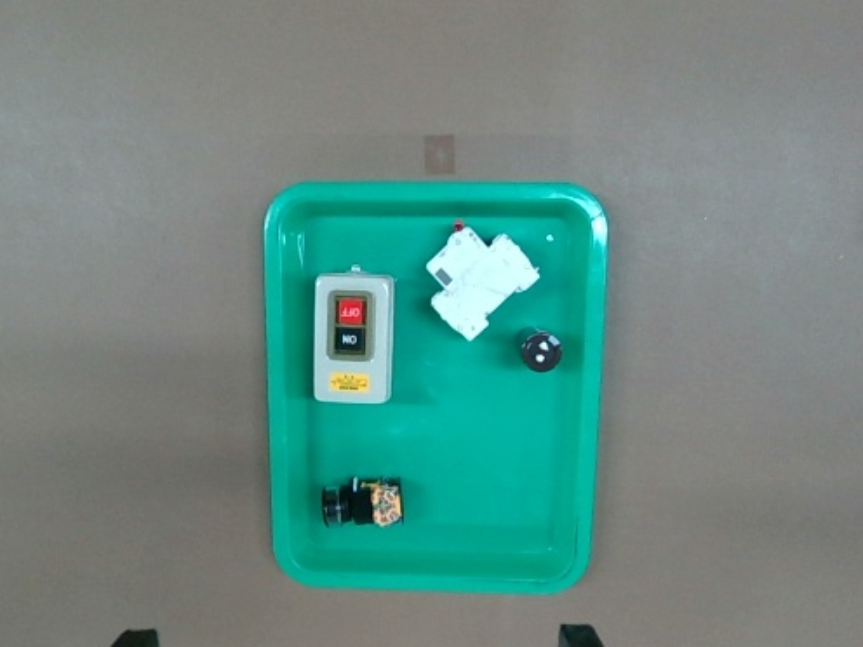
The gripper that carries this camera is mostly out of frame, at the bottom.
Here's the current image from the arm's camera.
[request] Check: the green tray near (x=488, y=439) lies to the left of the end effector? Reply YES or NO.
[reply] NO
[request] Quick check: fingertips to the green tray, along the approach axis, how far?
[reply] 40.4 centimetres
